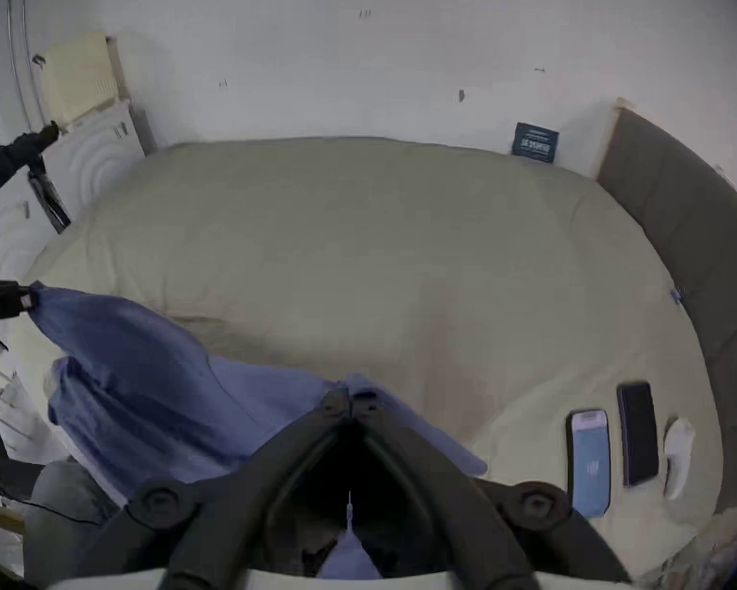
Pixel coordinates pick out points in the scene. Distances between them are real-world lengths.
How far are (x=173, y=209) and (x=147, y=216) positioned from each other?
0.10 m

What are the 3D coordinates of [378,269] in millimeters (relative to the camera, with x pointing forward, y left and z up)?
(452, -17, 43)

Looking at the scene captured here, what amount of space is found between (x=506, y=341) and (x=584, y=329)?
0.505ft

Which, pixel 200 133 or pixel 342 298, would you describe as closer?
pixel 342 298

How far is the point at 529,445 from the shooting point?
0.27m

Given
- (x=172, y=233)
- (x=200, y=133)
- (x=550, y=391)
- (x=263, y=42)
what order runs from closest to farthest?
(x=550, y=391) → (x=172, y=233) → (x=263, y=42) → (x=200, y=133)

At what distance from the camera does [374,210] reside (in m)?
0.56

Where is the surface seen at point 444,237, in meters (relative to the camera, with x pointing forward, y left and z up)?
(0.502, -0.147, 0.107)

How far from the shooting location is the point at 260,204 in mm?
587

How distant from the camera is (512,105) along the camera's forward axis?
0.72 meters

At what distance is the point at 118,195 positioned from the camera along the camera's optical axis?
711 millimetres

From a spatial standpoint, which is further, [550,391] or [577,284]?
[577,284]

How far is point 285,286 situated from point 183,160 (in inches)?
36.15

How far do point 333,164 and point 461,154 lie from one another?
427 millimetres

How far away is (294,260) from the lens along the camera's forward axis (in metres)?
0.47

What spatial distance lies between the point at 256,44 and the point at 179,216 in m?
0.76

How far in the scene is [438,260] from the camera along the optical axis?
46.5 centimetres

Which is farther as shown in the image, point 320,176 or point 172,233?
point 320,176

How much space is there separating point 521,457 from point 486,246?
1.208 ft

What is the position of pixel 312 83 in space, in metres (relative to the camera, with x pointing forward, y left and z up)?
(0.794, 0.198, 0.781)

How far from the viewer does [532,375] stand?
32.7 centimetres

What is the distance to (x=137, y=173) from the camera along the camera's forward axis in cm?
82.2

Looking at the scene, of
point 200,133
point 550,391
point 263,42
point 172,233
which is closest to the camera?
point 550,391
